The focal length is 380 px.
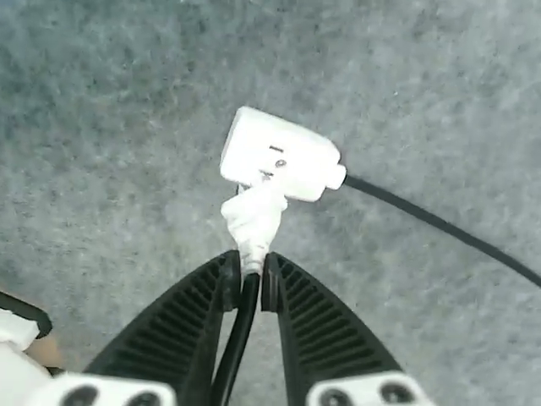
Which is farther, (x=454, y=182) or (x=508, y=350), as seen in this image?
(x=508, y=350)

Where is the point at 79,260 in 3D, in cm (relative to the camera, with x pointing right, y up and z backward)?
(-11.3, -3.2, -21.6)

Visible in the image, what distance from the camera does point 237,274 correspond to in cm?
12.1

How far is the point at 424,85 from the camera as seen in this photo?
17.2 cm

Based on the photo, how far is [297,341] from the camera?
91 mm

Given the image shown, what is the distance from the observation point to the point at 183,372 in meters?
0.08

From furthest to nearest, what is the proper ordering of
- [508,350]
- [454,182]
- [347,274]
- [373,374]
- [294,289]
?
[508,350], [347,274], [454,182], [294,289], [373,374]

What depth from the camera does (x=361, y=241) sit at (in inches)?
8.17

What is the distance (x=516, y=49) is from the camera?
16.5 cm

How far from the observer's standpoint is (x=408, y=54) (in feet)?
0.55

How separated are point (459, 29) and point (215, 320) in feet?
0.50

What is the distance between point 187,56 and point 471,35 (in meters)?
0.12

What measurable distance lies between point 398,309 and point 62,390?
7.66 inches

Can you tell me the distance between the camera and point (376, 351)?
86mm

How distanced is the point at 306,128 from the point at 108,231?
12.0 centimetres

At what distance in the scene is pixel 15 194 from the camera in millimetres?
198

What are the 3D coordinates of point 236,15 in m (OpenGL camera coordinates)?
(-0.018, 0.079, -0.161)

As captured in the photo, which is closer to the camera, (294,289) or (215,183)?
(294,289)

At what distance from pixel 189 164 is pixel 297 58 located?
72 millimetres

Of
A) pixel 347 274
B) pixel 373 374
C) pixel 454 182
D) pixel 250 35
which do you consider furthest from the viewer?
pixel 347 274

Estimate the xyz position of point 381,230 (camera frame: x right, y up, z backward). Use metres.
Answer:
(0.055, -0.014, -0.204)

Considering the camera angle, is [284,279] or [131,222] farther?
[131,222]

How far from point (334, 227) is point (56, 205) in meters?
0.15
